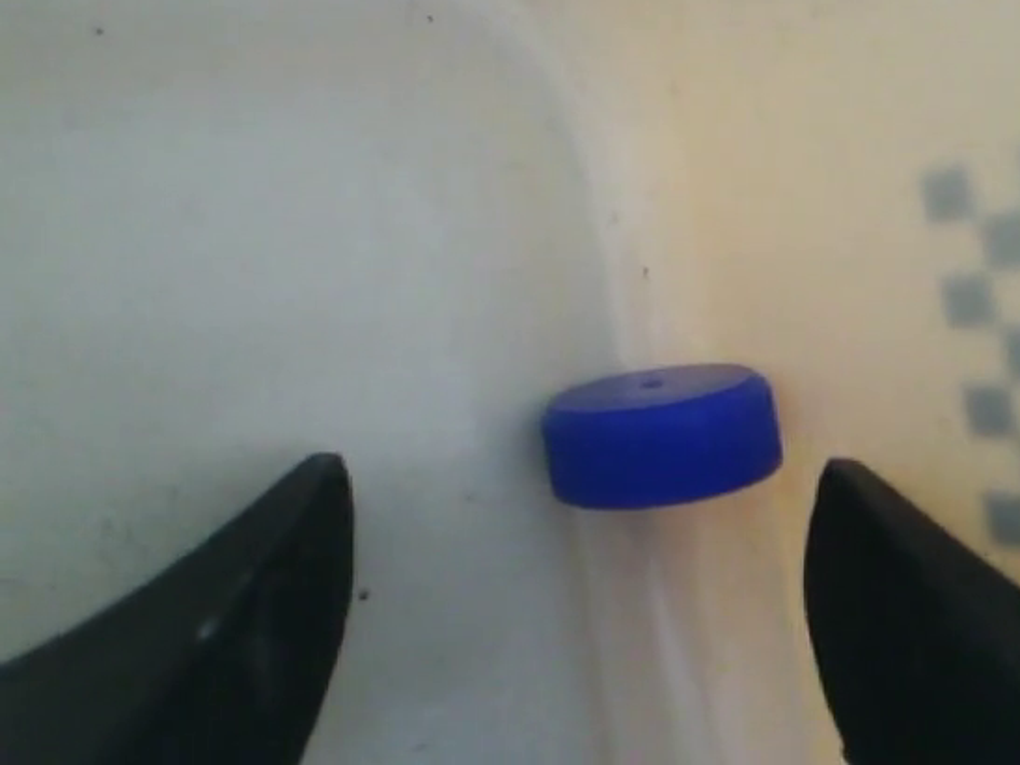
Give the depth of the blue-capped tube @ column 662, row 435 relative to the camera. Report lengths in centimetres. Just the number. 11.5
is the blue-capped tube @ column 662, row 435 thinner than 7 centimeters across yes
